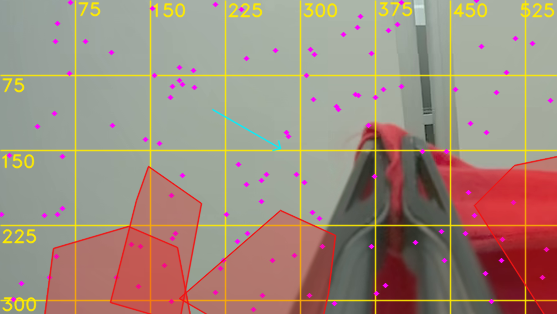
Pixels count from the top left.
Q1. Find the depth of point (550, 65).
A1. 0.553 m

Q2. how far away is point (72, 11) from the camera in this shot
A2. 0.600 m

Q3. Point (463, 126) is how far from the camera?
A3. 0.579 m

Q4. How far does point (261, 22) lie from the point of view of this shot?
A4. 0.578 m

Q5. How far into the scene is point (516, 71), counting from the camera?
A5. 0.560 m

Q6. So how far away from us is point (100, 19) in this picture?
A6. 0.598 m

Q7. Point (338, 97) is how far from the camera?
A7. 0.580 m

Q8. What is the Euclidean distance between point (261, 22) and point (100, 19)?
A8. 0.211 m

